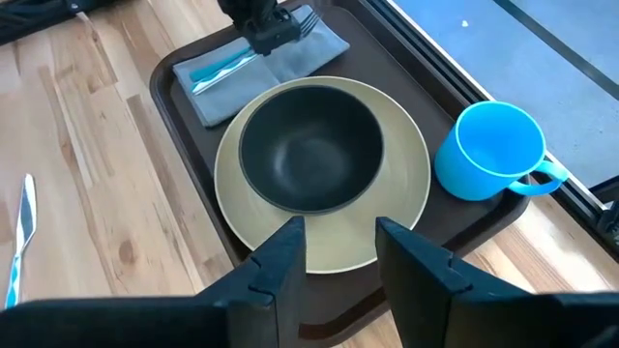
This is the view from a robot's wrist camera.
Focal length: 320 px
Question: Someone sharing the camera's viewpoint is told to glance toward the blue cup. With 12 o'clock straight ahead, should they glance nearer 9 o'clock or 3 o'clock?
Answer: 3 o'clock.

Question: Would shoving the blue cup rightward bring it closer to the middle of the picture?
Answer: No.

Question: For the slowest grab of the blue-and-white handle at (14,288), should the gripper parked at the left or right edge of the picture be used?
Answer: Right.

